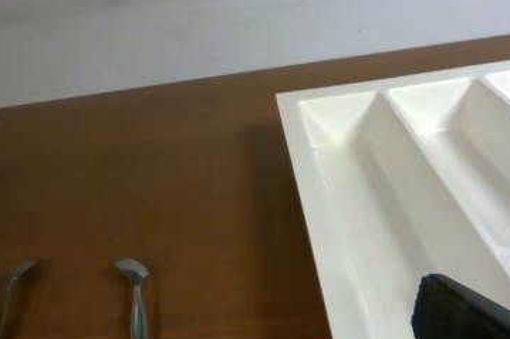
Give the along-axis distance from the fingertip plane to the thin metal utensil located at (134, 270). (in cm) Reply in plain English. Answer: The fingertips would draw even with the thin metal utensil located at (134, 270) after a forward move of 18.5 centimetres.
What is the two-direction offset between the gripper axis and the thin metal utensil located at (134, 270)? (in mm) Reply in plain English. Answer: In the gripper frame, pointing the fingers straight at the thin metal utensil located at (134, 270) calls for a shift of 47 millimetres to the left and 158 millimetres down.
